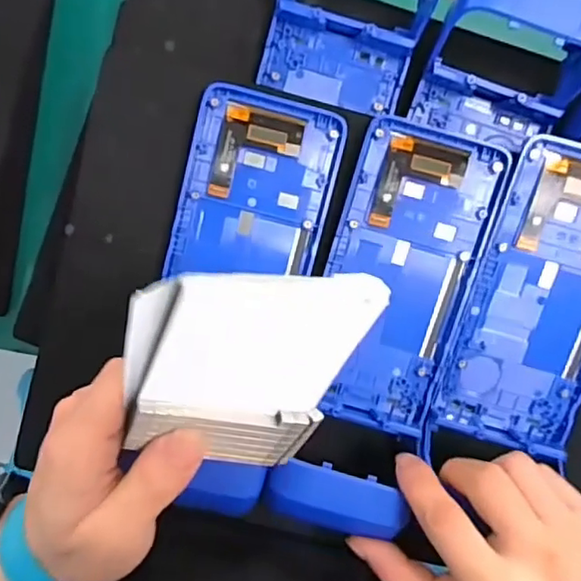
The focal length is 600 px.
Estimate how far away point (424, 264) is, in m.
0.330
